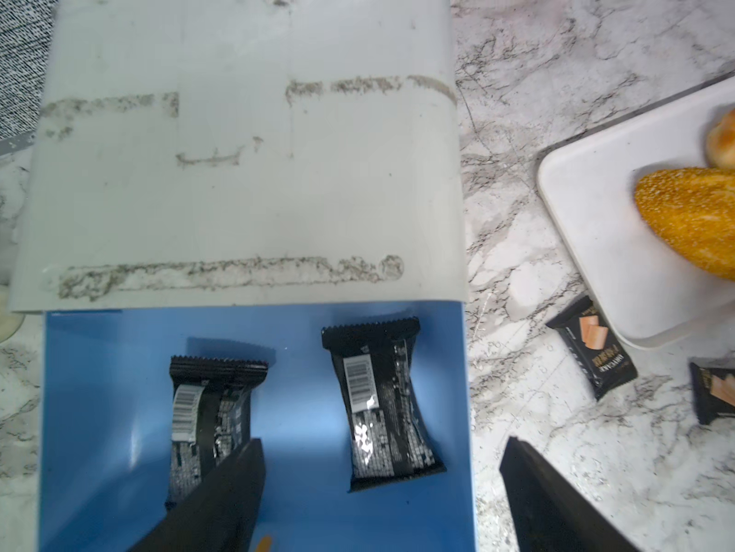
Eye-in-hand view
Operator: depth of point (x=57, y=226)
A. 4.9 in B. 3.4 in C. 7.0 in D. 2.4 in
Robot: A
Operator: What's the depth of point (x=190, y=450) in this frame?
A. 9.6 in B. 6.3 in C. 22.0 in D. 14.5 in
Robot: B
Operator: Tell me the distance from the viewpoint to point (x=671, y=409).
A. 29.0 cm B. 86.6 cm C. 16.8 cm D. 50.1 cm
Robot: A
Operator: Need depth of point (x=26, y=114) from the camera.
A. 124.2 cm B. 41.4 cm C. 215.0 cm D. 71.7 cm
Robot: B
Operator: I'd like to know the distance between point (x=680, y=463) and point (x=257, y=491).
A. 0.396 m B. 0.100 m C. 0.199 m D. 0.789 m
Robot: A
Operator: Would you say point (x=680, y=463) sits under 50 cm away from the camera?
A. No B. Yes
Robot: B
